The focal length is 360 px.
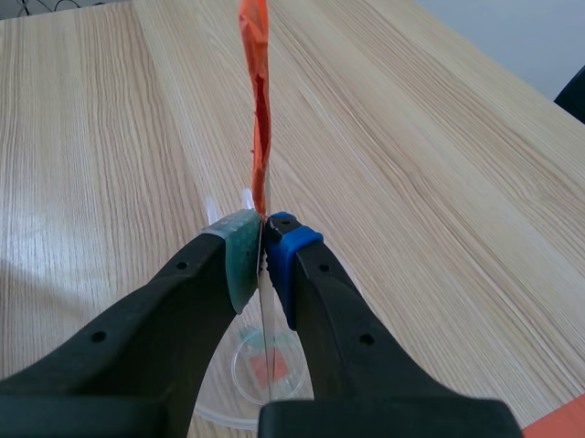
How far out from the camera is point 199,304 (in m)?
0.088

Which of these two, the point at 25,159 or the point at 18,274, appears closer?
the point at 18,274

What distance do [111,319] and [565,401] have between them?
0.276 meters

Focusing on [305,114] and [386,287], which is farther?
[305,114]

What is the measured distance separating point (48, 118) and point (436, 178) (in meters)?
0.394

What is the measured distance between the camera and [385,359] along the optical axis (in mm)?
61

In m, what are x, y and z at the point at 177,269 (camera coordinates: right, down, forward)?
(-0.029, 0.013, 0.087)

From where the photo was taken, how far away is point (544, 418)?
218 millimetres

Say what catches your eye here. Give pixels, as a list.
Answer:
- orange-red strip [259,109]

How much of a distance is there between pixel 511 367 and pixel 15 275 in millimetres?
360

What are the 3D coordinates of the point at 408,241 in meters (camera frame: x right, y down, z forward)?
(0.089, 0.020, 0.291)

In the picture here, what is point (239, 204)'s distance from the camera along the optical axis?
308 mm

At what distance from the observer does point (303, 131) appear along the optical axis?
14.33 inches

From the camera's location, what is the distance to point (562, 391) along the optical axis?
0.228 meters

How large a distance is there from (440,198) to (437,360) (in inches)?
5.64

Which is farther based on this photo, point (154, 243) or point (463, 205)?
point (463, 205)

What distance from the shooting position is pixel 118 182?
0.319 meters

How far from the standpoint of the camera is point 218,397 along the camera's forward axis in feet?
0.724
